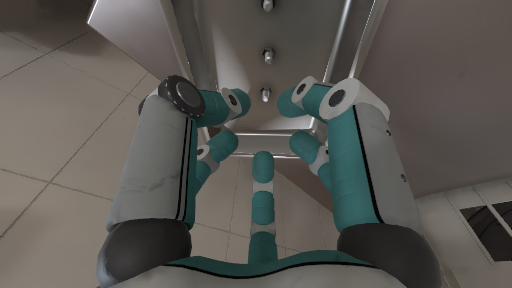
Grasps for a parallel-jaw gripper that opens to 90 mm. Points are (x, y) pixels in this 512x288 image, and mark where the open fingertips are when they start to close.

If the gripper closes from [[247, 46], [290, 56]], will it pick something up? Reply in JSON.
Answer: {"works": true}

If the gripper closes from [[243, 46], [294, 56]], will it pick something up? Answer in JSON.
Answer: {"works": true}

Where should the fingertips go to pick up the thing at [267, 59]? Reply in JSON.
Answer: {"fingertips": [[268, 66], [270, 35]]}

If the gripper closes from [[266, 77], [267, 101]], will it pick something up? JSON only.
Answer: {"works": true}

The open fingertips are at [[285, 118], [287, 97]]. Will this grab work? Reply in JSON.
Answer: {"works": false, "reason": "misses"}

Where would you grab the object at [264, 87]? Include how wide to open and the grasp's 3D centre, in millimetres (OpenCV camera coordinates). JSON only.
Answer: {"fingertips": [[252, 92], [280, 90]], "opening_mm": 36, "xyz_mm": [13, -66, 243]}

